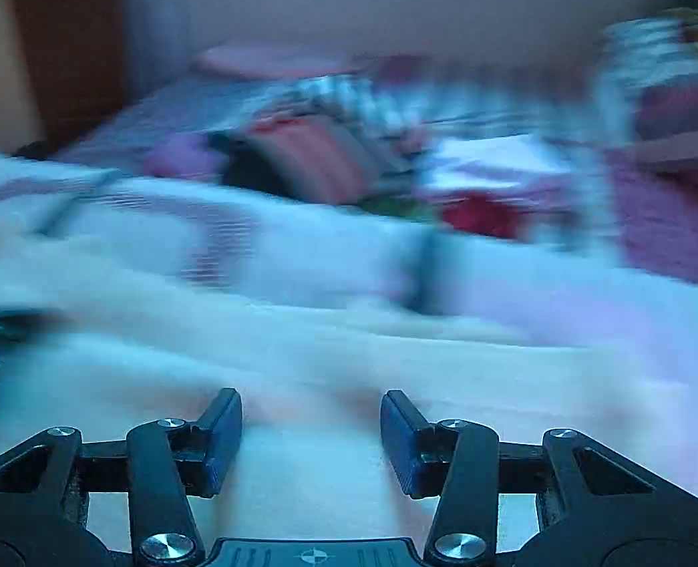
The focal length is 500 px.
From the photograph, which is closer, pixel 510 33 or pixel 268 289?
pixel 268 289

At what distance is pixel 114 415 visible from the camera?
0.155 metres

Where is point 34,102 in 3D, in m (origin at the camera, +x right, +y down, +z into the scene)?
(-1.634, -0.960, 2.113)

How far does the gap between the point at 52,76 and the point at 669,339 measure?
2.607 meters

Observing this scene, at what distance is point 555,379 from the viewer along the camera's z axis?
17.6 centimetres

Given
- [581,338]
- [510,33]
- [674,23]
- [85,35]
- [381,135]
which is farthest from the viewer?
[85,35]

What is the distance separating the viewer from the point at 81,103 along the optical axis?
200.5 centimetres

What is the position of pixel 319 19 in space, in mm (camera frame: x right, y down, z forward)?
(-92, -929, 1583)

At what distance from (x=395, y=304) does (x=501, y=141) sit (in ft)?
2.681

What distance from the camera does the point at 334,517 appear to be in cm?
13.2

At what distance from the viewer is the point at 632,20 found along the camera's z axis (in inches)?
49.69

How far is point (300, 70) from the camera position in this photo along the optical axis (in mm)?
1410

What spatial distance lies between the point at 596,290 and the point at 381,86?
48.00 inches

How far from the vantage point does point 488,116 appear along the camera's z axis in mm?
1137

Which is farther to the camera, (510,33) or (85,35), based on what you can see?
(85,35)

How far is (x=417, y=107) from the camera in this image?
1181mm

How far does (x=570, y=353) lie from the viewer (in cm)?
18.5

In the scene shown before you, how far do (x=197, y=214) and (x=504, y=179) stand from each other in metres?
0.645

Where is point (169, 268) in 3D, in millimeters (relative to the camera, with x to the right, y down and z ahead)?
(-93, -8, 248)

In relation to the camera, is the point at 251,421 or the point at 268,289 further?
the point at 268,289

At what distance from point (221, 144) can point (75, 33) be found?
159.4cm

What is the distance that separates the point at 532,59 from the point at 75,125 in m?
2.049

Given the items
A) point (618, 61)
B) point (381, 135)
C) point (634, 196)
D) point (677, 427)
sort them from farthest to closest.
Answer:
1. point (618, 61)
2. point (634, 196)
3. point (381, 135)
4. point (677, 427)
